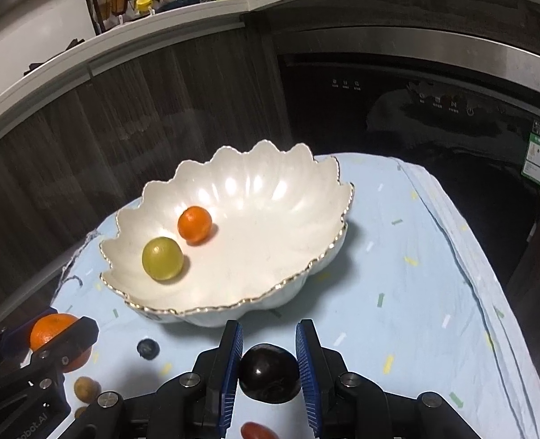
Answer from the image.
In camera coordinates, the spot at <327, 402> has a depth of 6.2 centimetres.
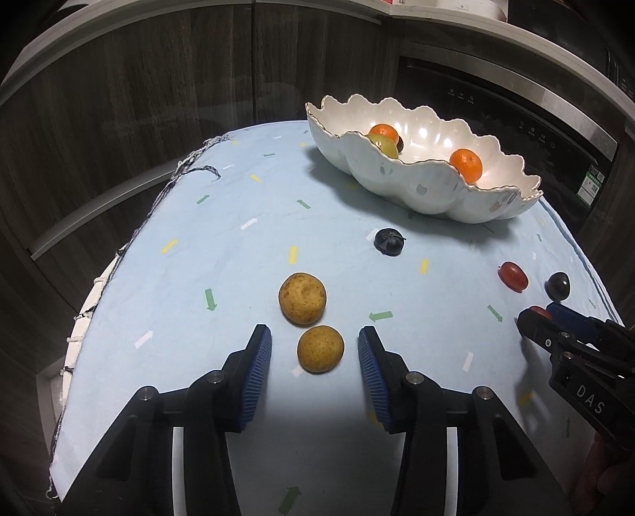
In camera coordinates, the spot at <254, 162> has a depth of 25.8 centimetres.
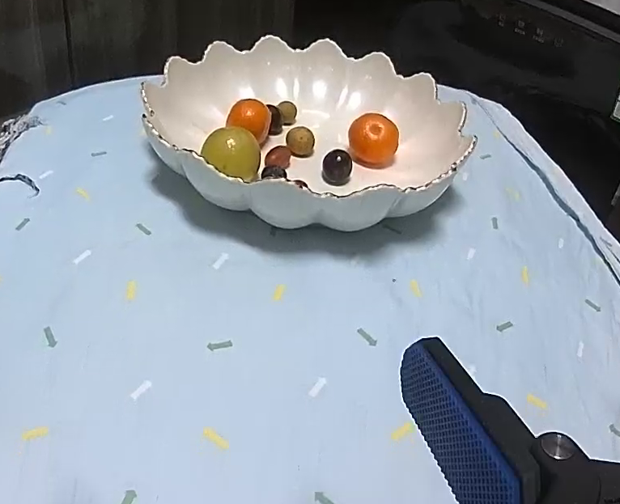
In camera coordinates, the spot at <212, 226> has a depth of 36.8 centimetres.
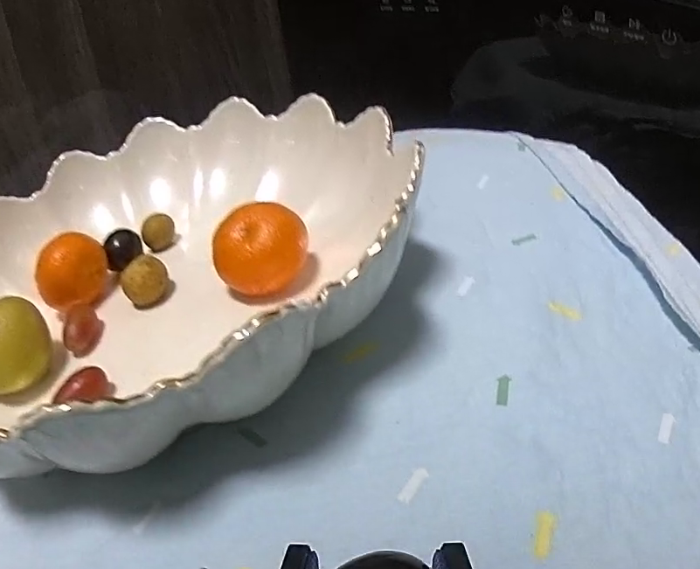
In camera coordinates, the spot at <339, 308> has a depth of 18.0 centimetres.
